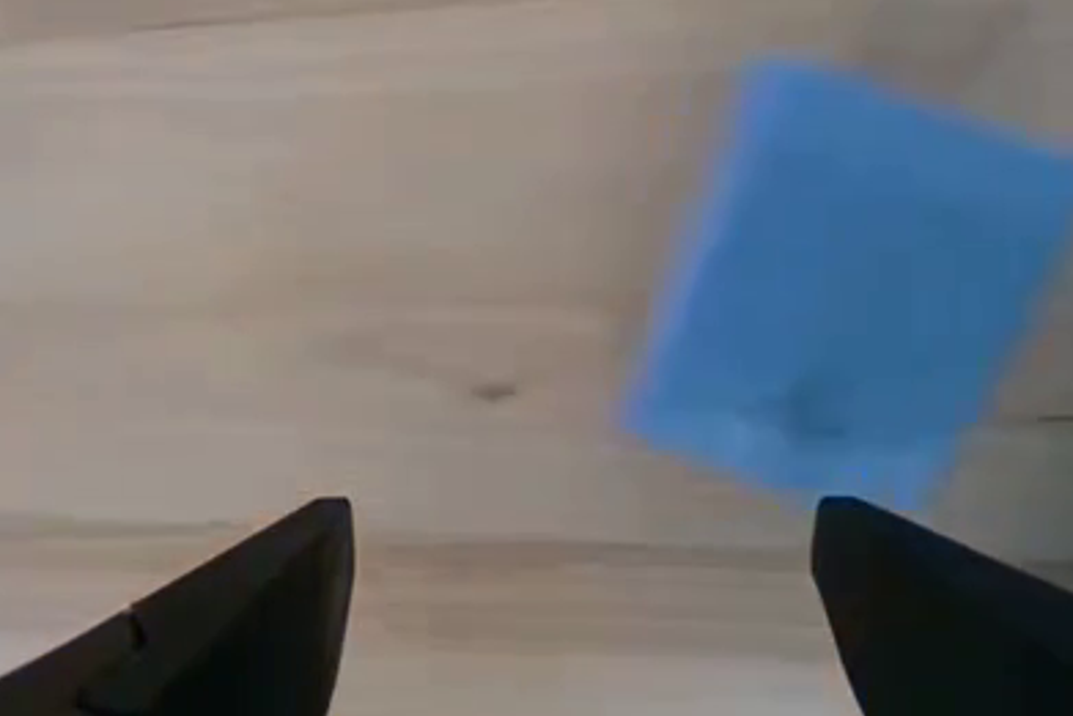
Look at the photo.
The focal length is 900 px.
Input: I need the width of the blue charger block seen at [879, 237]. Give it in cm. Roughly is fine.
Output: About 4 centimetres
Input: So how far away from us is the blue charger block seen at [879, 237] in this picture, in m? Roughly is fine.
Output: About 0.11 metres
